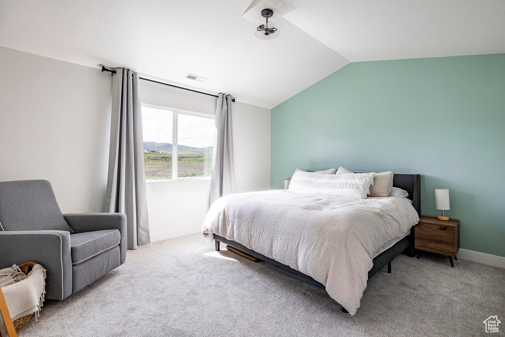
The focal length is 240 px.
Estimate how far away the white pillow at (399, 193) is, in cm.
305.1
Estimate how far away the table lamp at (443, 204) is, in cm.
276.2
